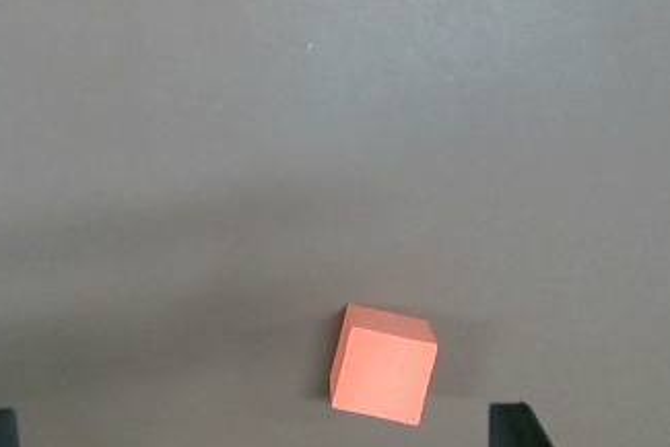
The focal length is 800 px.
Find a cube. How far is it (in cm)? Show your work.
Pixel: (384, 357)
Opposite edges: (372, 415), (395, 314)
Size in the image = √((395 − 372)² + (415 − 314)²) = 104 px
Physical size ≈ 7.2 cm
Distance = focal length × physical size / size in the image = 800 × 7.2 / 104 = 55.4 cm
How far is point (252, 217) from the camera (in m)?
0.601
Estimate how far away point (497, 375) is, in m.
0.604
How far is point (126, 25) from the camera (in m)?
0.596
